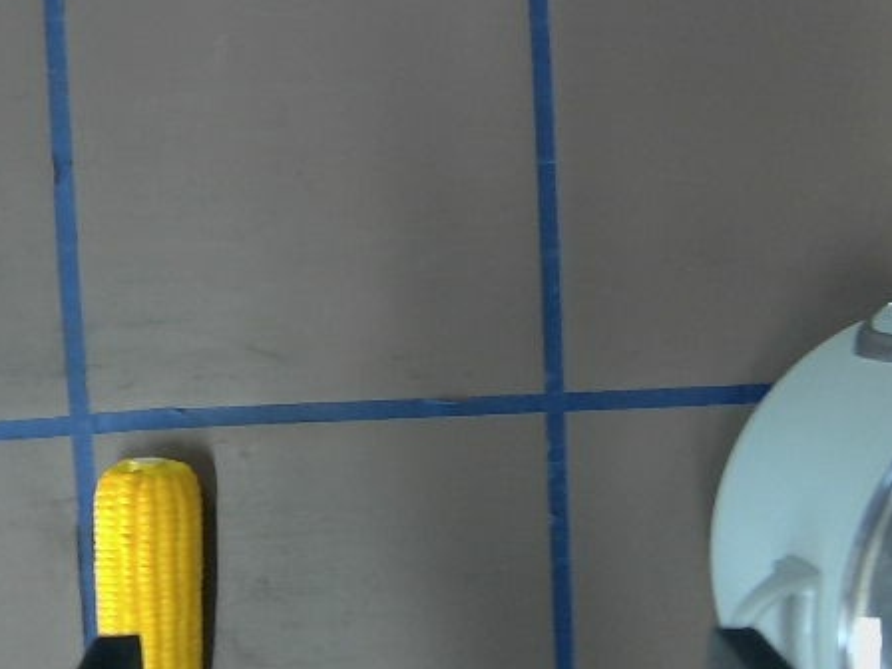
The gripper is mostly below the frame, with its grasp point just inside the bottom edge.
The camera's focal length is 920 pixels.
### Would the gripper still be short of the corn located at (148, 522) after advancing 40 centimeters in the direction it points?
No

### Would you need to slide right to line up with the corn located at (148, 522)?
No

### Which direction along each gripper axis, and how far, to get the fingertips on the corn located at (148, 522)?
Left by 10.3 centimeters; down by 6.1 centimeters; forward by 25.5 centimeters

